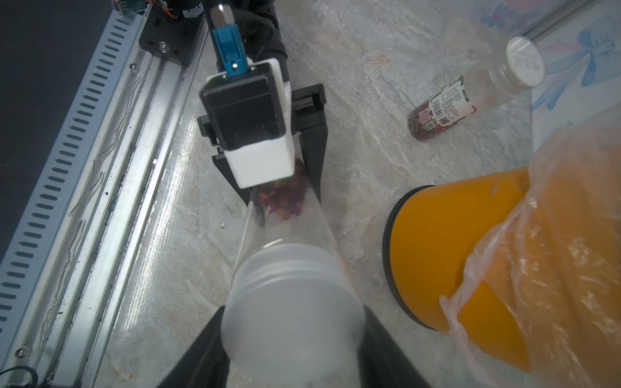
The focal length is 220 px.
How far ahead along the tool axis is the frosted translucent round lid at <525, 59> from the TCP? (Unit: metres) About 0.251 m.
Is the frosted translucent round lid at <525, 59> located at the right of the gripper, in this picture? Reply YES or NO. YES
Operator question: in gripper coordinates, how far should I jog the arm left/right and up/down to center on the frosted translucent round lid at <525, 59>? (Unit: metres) 0.281 m to the right, then 0.106 m up.
